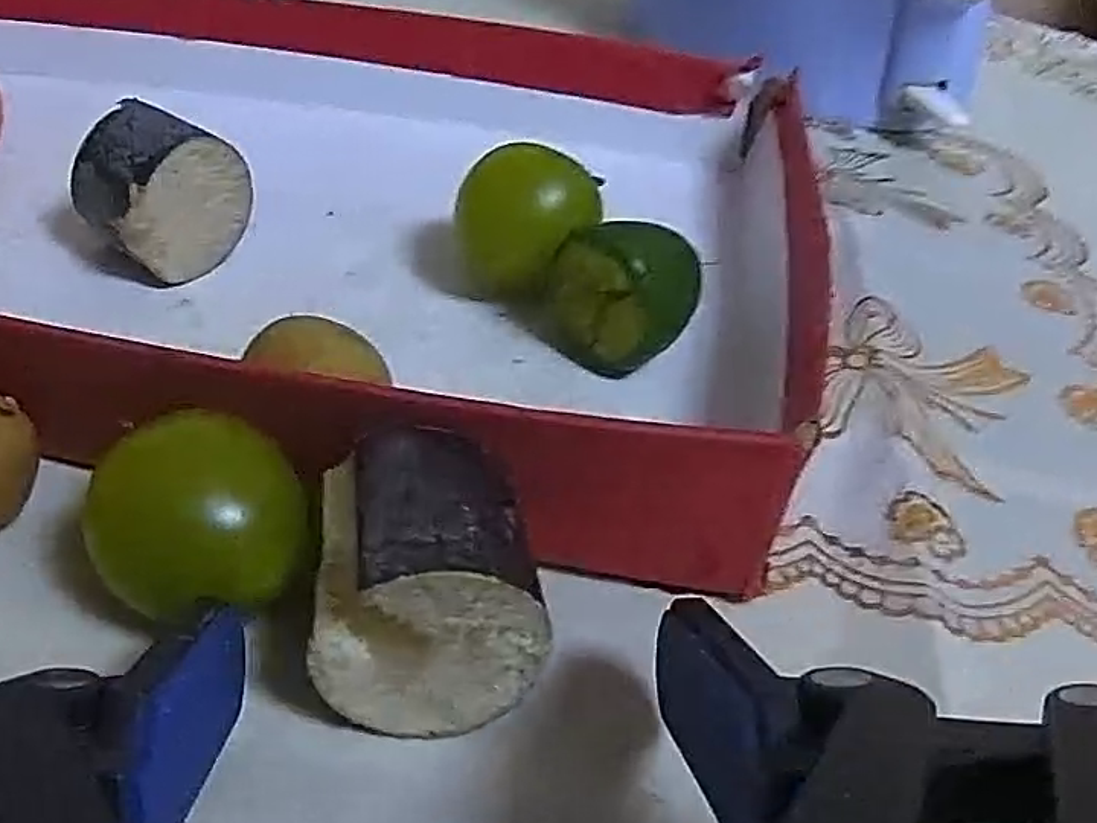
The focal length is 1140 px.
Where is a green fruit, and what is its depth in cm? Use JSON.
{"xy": [197, 514], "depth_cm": 16.5}
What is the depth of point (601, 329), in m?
0.242
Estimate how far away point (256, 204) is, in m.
0.300
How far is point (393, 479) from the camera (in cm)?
16.5
